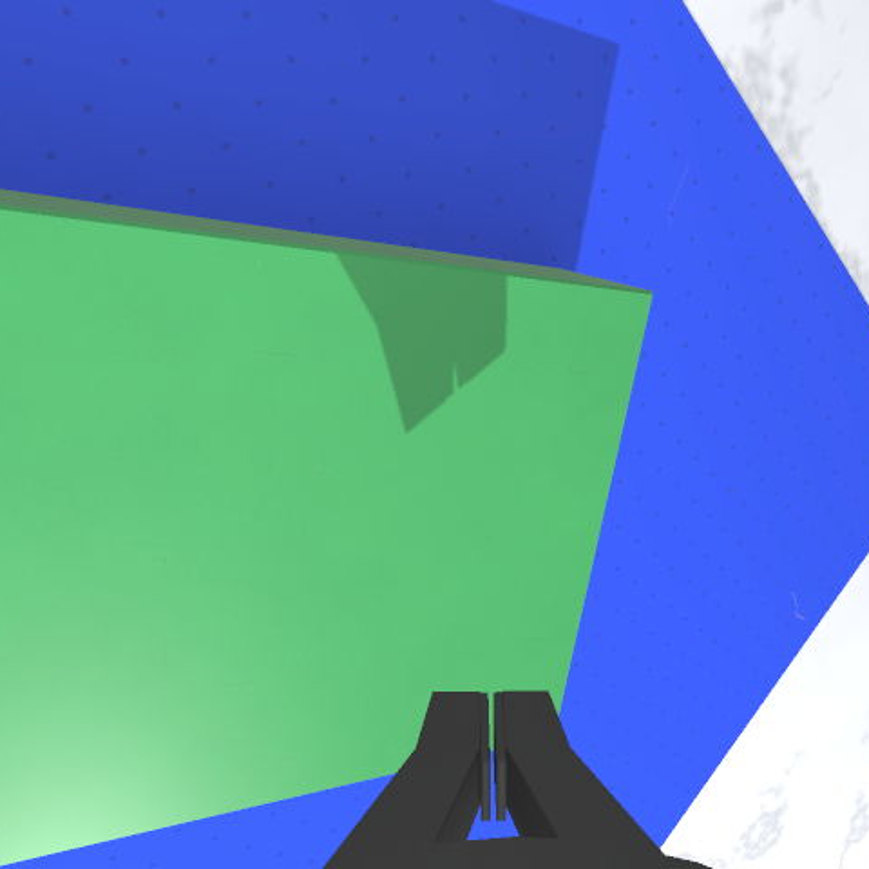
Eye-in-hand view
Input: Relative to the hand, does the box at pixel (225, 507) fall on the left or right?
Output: left
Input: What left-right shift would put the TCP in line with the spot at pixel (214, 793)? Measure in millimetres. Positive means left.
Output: 62
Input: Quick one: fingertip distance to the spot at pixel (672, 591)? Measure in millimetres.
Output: 161
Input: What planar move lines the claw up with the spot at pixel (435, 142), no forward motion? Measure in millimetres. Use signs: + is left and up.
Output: [13, 117]
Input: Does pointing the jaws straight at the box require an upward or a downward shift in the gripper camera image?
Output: up
